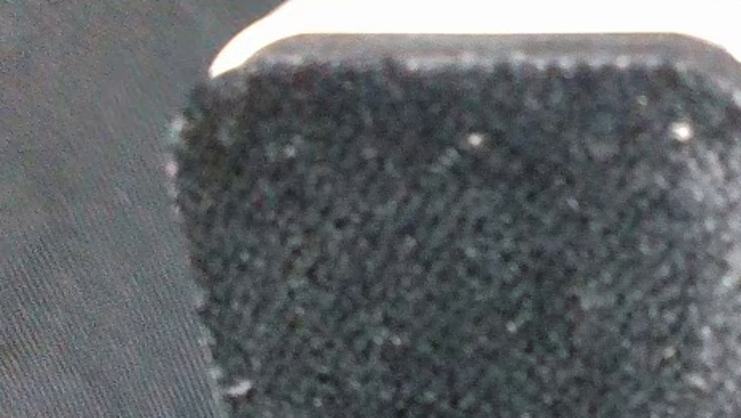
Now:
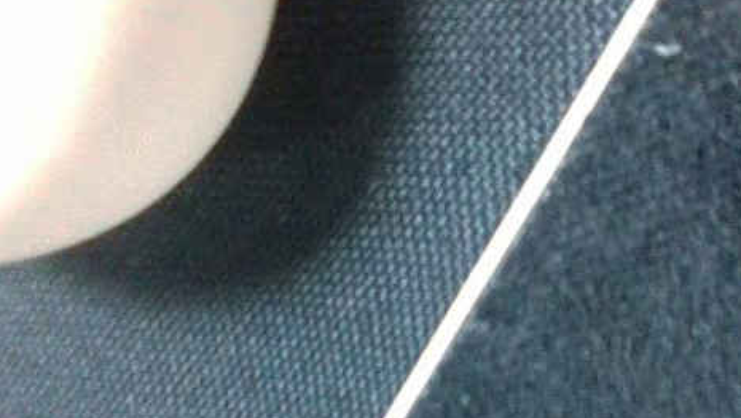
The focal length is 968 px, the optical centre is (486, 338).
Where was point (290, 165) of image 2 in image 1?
out of view
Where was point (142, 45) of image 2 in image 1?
out of view
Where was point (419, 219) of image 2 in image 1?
out of view
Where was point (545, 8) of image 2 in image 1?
out of view
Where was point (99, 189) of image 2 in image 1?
out of view
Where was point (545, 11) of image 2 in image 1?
out of view
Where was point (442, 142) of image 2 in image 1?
out of view
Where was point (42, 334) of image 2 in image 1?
out of view
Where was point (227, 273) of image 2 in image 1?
out of view
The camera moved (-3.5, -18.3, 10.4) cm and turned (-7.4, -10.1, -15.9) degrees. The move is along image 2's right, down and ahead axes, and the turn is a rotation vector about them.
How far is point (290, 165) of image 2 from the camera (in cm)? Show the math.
In image 1: out of view, so can't triangulate
Depth by eye ≈ 13.9 cm
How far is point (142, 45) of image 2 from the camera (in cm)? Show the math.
In image 1: out of view, so can't triangulate
Depth by eye ≈ 10.1 cm
